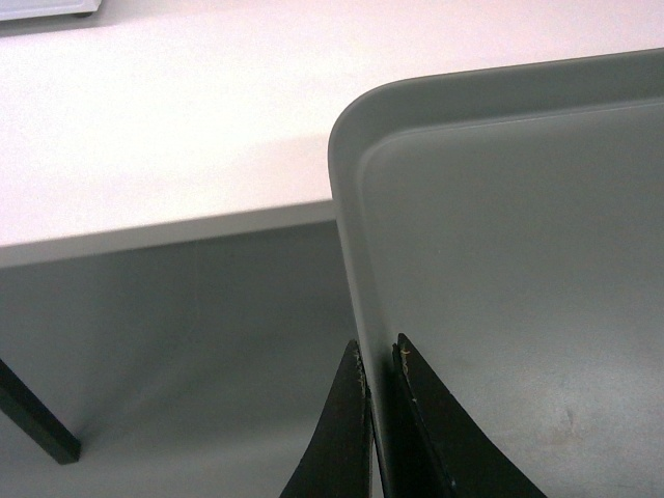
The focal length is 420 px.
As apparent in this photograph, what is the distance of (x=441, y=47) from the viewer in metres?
0.38

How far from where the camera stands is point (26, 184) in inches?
11.46

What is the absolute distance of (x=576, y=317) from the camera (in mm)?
109

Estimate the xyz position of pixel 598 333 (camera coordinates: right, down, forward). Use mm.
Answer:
(68, 20, 107)

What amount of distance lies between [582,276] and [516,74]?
75mm

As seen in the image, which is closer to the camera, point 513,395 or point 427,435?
point 427,435

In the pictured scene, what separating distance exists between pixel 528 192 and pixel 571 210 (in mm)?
14

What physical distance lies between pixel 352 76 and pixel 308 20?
11.2 centimetres

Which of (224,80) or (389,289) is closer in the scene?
(389,289)

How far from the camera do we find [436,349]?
0.11m

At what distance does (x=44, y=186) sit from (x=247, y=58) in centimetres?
20.0

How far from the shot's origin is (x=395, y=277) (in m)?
0.12

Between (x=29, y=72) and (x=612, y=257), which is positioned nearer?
(x=612, y=257)

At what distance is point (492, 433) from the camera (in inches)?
3.71

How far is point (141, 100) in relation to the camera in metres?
0.34

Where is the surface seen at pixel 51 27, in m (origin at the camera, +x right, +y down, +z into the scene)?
(-0.286, -0.229, 0.422)

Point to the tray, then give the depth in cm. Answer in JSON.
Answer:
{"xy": [518, 259], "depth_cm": 11.9}

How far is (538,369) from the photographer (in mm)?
103
